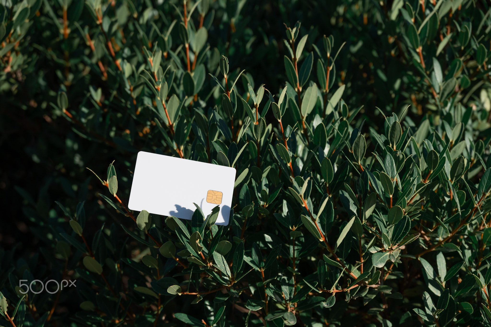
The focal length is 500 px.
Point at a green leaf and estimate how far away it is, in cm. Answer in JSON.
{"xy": [238, 258], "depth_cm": 40.4}
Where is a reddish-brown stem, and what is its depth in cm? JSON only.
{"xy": [298, 91], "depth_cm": 47.1}
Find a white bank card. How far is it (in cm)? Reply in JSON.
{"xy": [181, 186], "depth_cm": 42.4}
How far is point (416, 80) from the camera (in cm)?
57.9
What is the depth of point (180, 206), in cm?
42.1
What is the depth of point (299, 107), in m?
0.481
